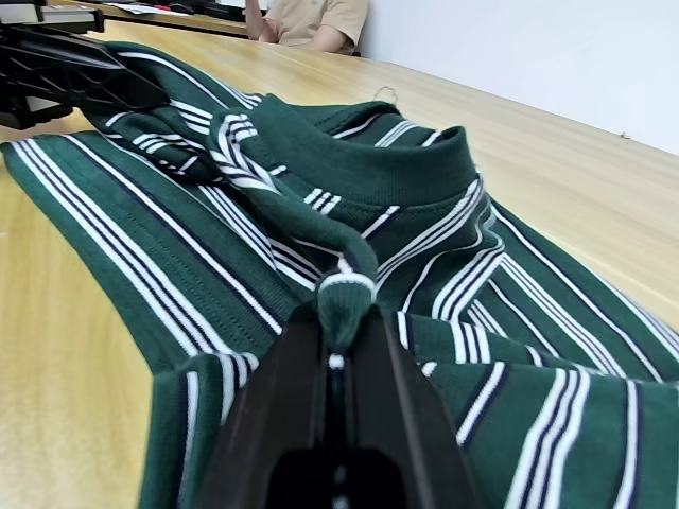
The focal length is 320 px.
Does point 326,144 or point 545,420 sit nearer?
point 545,420

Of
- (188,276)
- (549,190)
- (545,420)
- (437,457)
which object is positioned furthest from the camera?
(549,190)

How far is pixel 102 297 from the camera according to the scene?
0.128 meters

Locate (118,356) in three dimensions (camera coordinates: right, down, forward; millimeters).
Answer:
(-76, 28, 111)

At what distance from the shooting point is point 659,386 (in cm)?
11.5

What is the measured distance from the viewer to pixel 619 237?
25.0cm

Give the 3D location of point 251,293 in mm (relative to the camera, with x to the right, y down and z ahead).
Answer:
(-36, 8, 133)

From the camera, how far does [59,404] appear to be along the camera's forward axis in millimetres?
97

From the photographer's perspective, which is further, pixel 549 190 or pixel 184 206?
pixel 549 190

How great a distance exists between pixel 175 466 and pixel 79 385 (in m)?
0.046

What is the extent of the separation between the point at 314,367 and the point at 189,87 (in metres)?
0.207

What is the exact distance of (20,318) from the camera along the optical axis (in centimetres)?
11.6

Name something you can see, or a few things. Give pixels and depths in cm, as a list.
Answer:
- ribbed collar [424,181]: 12.9 cm

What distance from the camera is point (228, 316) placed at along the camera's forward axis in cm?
12.6

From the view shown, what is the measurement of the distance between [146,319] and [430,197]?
12.0cm

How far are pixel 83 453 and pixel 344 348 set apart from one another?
0.080m

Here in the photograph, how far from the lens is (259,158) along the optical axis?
0.155m

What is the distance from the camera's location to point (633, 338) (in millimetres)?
149
